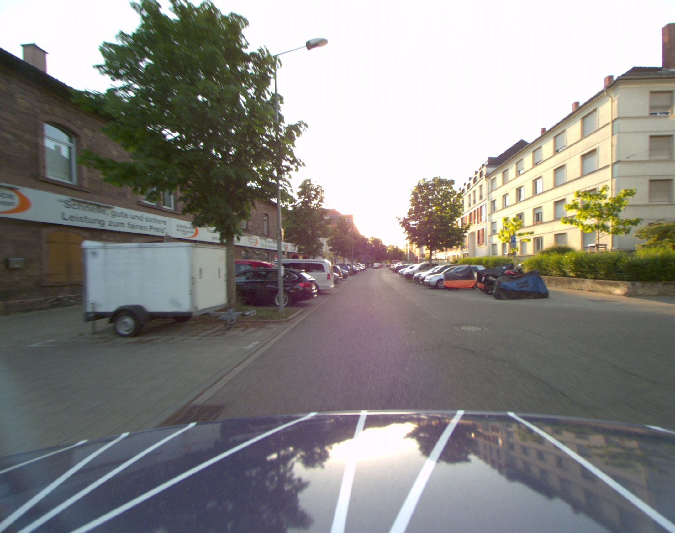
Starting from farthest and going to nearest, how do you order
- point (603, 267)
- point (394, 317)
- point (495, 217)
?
1. point (495, 217)
2. point (603, 267)
3. point (394, 317)

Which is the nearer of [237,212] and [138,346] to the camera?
[138,346]

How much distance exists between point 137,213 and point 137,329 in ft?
32.4

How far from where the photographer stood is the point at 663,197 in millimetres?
17629

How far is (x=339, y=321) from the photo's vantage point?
8.61m

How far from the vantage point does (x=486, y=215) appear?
39.9 metres

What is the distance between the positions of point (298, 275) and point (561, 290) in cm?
1351

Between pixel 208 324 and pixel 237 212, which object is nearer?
pixel 208 324

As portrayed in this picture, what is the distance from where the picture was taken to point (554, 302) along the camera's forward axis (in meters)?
10.7

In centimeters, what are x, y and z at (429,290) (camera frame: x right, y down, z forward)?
(600, 153, 1769)

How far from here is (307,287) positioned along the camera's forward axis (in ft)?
35.6

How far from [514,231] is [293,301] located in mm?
25549

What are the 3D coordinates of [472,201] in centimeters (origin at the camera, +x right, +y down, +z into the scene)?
(2307, -1097, 4615)

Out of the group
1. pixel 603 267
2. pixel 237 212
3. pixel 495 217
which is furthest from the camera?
pixel 495 217

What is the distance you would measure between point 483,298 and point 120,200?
1677 cm

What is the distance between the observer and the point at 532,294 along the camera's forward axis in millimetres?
11254

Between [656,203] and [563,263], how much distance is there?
39.0 ft

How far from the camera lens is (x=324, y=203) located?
70.6ft

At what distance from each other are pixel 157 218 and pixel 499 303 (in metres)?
16.4

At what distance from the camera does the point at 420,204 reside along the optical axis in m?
23.0

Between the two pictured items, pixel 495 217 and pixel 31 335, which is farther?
pixel 495 217

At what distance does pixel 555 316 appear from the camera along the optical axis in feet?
26.5

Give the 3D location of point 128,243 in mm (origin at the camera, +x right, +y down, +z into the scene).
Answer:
(-9088, -1001, 13598)
